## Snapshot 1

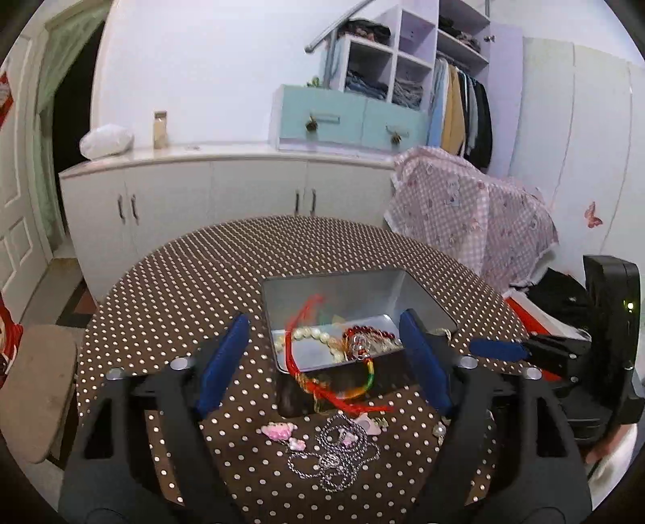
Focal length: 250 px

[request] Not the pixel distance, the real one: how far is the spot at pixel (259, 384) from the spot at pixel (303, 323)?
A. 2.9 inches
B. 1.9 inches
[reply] A
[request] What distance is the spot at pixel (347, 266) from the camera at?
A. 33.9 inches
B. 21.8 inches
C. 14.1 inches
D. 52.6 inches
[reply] C
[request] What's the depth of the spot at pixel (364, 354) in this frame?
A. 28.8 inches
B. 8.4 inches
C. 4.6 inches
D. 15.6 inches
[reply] B
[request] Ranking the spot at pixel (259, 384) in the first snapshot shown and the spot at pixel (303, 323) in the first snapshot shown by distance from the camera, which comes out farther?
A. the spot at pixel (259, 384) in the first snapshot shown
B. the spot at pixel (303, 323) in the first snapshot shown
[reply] B
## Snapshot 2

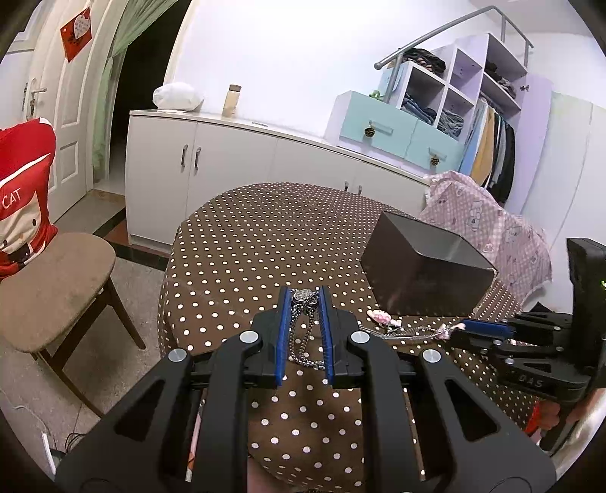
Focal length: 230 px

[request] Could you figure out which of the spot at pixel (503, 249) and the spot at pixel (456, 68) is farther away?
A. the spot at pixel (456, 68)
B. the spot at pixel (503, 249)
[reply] A
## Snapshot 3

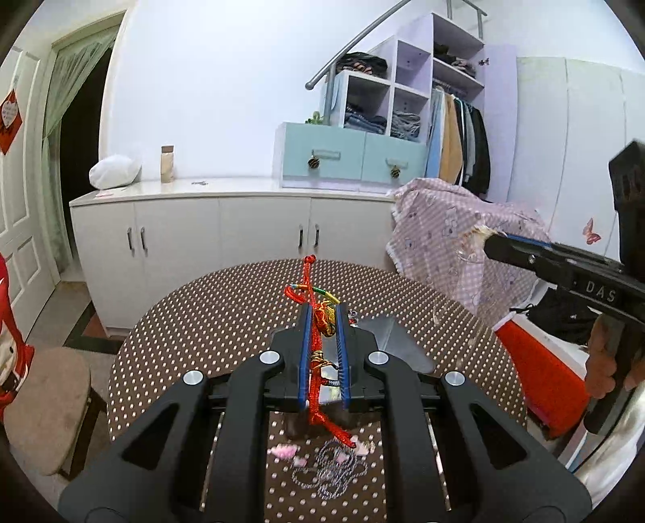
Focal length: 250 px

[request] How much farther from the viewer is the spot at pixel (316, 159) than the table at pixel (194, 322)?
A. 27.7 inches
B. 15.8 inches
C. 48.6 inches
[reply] A
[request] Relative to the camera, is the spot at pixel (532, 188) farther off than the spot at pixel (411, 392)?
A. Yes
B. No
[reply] A
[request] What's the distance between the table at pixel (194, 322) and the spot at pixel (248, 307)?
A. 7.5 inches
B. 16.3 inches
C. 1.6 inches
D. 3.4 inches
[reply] D
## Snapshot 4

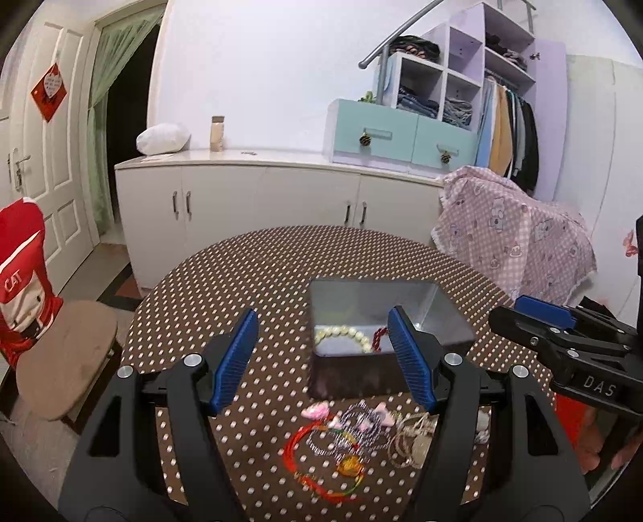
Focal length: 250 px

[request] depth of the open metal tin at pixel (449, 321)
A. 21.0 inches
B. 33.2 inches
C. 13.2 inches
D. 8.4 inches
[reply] D
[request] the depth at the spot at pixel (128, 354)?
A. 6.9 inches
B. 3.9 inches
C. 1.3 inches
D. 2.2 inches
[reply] A
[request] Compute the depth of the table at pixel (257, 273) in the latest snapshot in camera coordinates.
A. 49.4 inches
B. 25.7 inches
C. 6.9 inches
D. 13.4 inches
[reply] D
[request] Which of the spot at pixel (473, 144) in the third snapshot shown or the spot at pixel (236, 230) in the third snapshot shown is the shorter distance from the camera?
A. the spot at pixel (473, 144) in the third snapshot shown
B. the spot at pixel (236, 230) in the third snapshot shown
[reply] B
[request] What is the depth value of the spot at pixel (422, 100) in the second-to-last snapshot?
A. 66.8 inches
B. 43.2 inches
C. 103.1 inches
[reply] B
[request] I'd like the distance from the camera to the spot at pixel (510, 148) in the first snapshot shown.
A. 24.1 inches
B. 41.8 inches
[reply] B
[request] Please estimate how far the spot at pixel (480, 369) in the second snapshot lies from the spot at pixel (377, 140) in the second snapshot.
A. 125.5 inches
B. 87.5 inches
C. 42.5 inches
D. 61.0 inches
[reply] C
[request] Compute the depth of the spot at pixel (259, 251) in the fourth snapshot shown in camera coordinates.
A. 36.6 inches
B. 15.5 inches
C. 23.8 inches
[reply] B
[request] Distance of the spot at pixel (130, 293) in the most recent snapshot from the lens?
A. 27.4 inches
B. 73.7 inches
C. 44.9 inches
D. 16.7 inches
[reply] C
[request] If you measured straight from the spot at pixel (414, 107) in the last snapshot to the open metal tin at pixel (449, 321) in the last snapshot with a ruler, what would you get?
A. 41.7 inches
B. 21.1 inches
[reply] A
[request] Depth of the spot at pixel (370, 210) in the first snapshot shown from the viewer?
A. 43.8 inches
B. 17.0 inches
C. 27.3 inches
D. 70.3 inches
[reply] A
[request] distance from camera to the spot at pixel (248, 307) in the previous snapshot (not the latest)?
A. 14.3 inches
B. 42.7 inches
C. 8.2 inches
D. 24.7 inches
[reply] A
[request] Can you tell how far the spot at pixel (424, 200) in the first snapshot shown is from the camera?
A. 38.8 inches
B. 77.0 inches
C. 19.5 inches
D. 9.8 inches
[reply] A
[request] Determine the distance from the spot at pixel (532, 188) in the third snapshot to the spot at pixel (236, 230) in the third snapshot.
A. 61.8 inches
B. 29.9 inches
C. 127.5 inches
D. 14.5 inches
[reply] A
